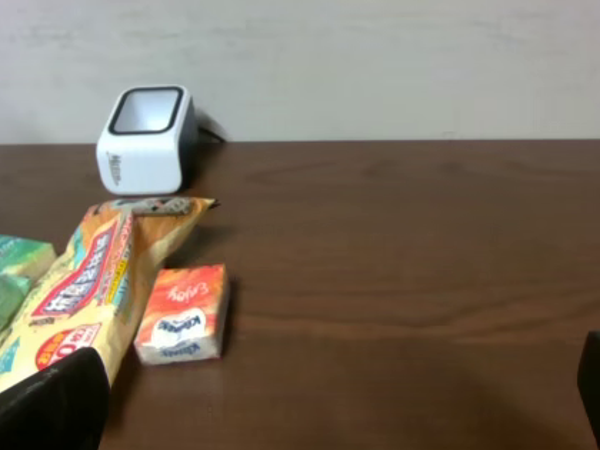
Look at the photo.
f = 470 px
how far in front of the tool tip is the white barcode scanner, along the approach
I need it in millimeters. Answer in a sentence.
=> The forward distance from the fingertips along the gripper's pointing direction to the white barcode scanner is 399 mm.
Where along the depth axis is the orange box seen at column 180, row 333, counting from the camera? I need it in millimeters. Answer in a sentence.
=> The estimated depth of the orange box from the camera is 293 mm.
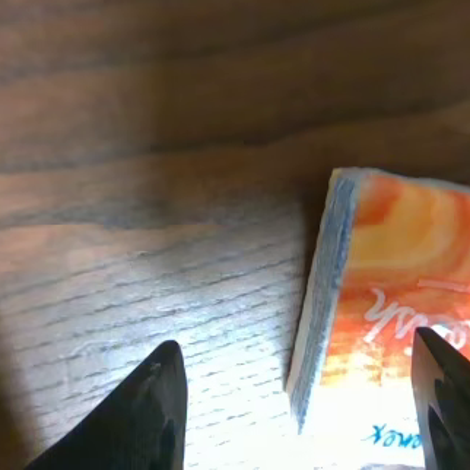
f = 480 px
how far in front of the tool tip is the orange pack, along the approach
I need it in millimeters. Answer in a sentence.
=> The forward distance from the fingertips along the gripper's pointing direction to the orange pack is 25 mm.
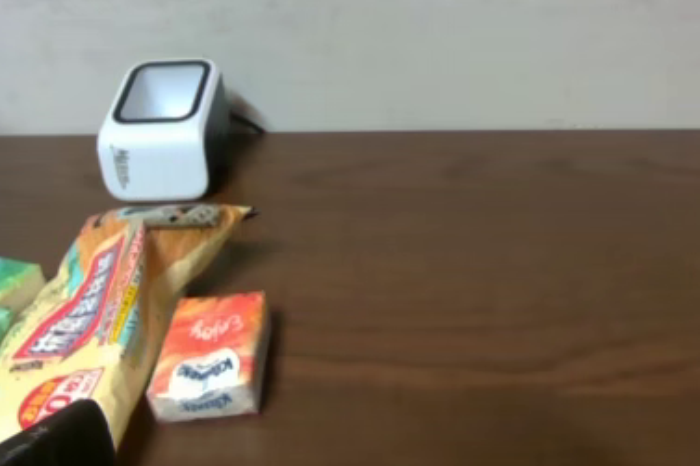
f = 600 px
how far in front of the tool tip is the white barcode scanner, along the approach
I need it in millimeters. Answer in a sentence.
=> The forward distance from the fingertips along the gripper's pointing direction to the white barcode scanner is 397 mm.
